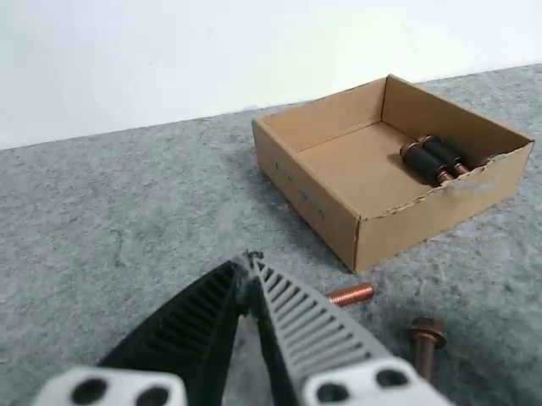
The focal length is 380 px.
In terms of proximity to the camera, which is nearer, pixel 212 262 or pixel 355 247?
pixel 355 247

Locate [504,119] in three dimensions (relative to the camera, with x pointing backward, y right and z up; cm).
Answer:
(-37.8, 23.0, 8.3)

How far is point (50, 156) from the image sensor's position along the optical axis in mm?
418

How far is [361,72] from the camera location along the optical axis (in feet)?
1.48

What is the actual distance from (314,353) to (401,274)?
0.18 metres

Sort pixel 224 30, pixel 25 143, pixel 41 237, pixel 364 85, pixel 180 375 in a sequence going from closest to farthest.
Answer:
1. pixel 180 375
2. pixel 41 237
3. pixel 364 85
4. pixel 224 30
5. pixel 25 143

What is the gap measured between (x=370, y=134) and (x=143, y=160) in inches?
9.09

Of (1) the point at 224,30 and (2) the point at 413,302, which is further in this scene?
(1) the point at 224,30

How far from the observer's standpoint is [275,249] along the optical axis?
0.28m

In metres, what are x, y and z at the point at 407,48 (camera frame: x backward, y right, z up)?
(-0.439, 0.156, 0.177)

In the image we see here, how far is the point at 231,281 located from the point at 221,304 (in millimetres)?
11

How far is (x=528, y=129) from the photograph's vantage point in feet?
1.18

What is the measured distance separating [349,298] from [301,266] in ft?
0.14

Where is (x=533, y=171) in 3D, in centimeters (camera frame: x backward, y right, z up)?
(-31.4, 21.5, 2.6)

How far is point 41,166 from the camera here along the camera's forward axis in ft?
1.32

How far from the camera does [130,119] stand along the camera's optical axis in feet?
1.45

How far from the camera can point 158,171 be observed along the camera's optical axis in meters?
0.37

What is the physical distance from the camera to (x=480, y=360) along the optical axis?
0.657 ft

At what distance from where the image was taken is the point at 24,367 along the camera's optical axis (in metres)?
0.23

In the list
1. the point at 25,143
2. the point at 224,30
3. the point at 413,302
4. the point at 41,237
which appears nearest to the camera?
the point at 413,302

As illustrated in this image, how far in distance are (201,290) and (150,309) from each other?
15.6 centimetres

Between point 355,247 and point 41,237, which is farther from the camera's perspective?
point 41,237

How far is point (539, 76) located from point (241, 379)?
46.9 centimetres
